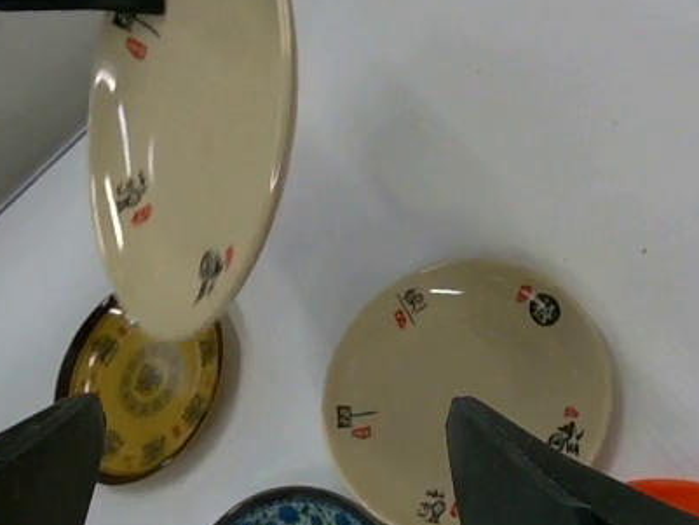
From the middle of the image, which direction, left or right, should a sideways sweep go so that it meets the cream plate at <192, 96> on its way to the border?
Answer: left
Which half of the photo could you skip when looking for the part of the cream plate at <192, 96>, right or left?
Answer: right
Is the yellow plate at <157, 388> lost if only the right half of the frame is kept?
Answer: yes
